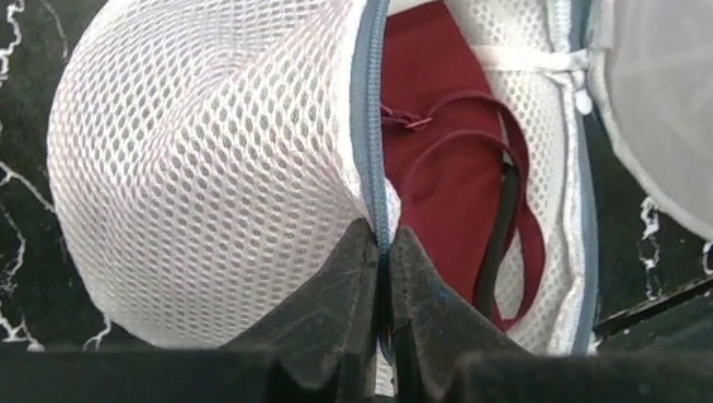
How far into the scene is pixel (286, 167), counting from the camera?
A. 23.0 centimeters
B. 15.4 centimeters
B
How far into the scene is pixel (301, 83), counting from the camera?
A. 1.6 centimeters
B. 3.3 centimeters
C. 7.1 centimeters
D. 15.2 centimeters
D
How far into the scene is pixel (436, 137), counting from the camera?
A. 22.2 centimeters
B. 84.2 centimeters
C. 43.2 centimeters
A
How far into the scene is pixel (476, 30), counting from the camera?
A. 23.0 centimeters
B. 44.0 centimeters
A
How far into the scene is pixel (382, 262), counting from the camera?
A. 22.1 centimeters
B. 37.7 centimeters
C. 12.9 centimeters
C
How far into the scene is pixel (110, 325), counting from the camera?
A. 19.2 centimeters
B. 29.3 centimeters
B
